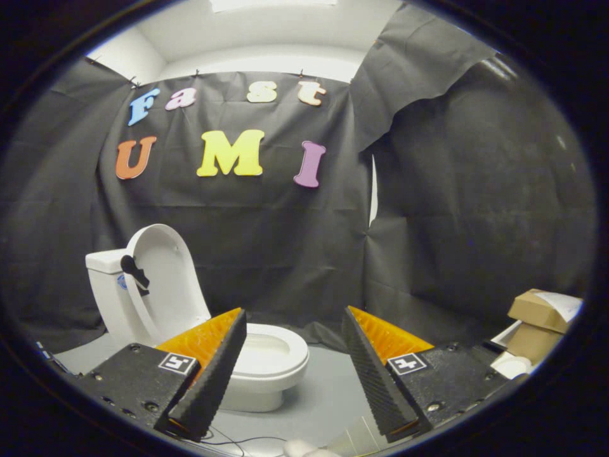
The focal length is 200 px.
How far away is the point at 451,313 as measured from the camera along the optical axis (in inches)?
19.72

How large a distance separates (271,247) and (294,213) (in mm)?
264

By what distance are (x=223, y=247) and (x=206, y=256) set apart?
0.412 ft

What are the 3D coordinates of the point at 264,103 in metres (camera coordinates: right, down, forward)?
(-0.253, -0.933, 1.071)

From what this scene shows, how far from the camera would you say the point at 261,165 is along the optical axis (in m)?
1.10

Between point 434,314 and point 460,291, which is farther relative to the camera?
point 434,314

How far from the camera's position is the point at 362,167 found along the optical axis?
1072mm

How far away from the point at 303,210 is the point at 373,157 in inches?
21.30

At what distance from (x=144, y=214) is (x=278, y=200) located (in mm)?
868

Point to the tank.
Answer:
(104, 278)

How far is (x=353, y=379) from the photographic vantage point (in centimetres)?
66.7

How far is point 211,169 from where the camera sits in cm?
105.4

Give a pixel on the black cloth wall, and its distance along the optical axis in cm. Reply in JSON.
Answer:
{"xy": [457, 221], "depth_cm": 48.8}

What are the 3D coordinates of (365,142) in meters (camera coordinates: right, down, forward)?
(0.341, -0.546, 1.003)

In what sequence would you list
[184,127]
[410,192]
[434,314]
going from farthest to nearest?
[184,127]
[410,192]
[434,314]

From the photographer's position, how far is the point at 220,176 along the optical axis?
1077mm

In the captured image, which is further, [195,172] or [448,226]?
[195,172]

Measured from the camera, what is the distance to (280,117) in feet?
3.56

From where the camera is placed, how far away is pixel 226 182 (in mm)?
1087
